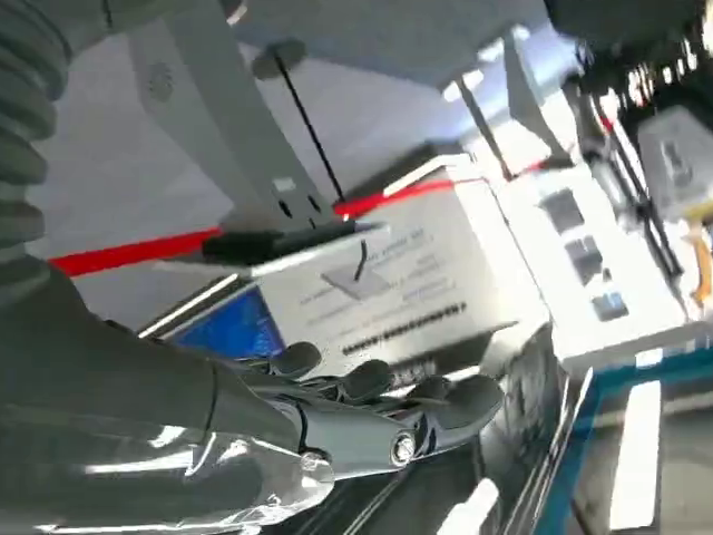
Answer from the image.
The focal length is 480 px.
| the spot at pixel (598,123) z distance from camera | 1.640 metres |
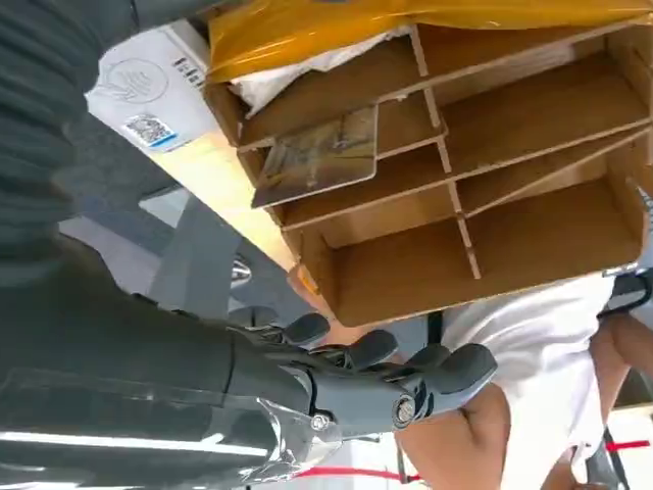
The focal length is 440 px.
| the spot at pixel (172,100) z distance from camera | 0.267 metres |
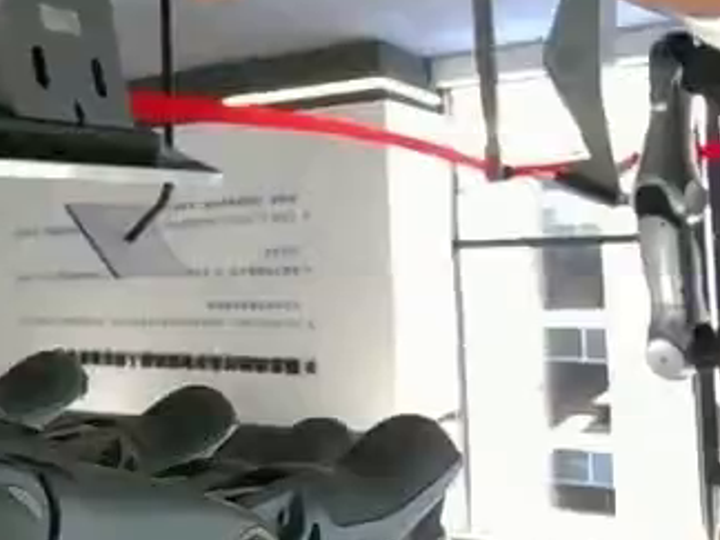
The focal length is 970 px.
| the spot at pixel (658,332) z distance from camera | 1.795 metres |
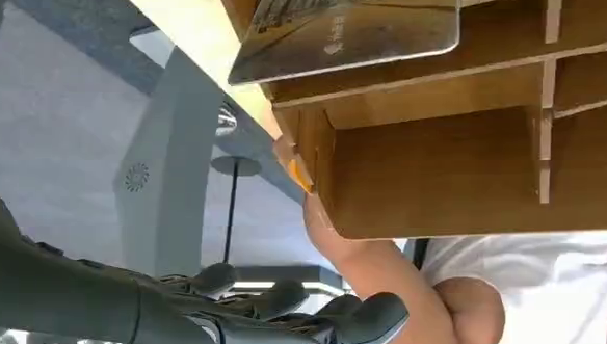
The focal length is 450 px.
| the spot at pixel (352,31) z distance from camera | 0.107 metres |
